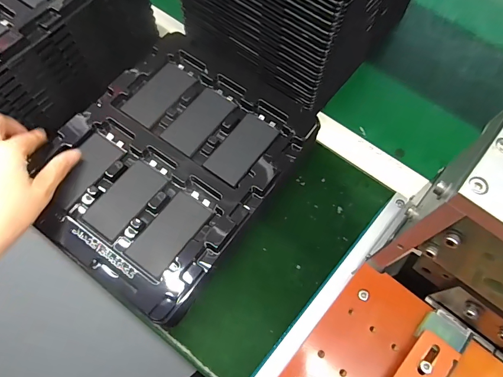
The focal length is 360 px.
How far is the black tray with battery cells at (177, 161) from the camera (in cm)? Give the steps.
Opposite edges: (235, 64), (85, 269)
True span: about 27.0 cm
Span in the image = sqrt((235 - 85)^2 + (269 - 64)^2) = 254 px
Depth = focal length * true span / span in the image = 360 * 27.0 / 254 = 38.3 cm
